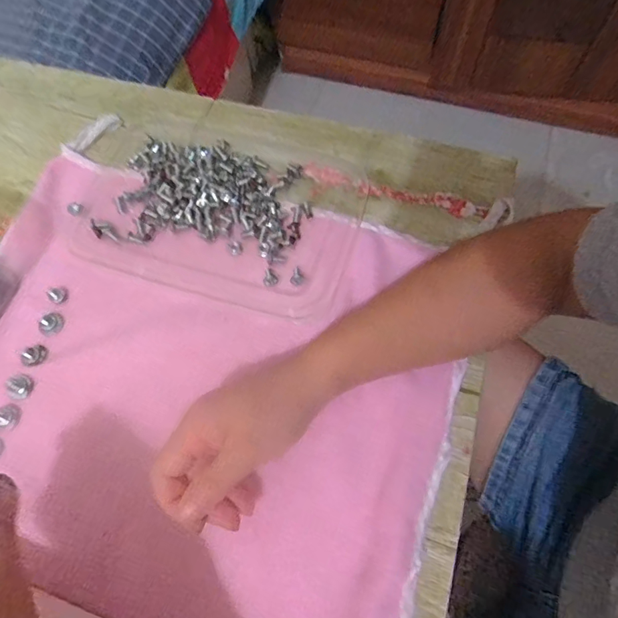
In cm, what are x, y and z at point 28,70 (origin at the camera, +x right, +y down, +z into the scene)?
(-29.9, -25.4, 47.3)

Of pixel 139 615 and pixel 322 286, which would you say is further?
pixel 322 286

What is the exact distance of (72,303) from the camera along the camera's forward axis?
35.2 centimetres

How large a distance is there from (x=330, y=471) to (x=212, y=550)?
91 millimetres

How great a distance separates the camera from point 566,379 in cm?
43.0

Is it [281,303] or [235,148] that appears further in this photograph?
[235,148]

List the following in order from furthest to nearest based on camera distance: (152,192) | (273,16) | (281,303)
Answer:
(273,16)
(152,192)
(281,303)

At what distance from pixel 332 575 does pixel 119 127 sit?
42.2 cm

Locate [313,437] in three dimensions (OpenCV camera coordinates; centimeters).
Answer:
(0.3, 8.9, 30.5)

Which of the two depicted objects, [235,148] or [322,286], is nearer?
[322,286]

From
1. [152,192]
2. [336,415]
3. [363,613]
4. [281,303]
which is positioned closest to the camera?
[363,613]

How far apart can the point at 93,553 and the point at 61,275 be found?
0.210 meters

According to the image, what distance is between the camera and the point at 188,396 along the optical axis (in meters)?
0.320

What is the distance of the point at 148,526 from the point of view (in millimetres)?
293

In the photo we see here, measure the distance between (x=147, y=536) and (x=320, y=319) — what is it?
0.618ft

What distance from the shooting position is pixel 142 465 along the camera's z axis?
0.309m

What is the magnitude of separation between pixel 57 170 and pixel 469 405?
39.9 cm

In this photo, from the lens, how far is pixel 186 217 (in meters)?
0.370

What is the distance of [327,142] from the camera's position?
405 mm

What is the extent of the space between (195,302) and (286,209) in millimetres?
109

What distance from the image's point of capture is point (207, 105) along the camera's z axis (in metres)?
0.430

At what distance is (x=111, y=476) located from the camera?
0.306 metres

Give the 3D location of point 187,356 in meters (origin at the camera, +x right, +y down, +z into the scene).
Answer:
(-0.090, 0.035, 0.329)
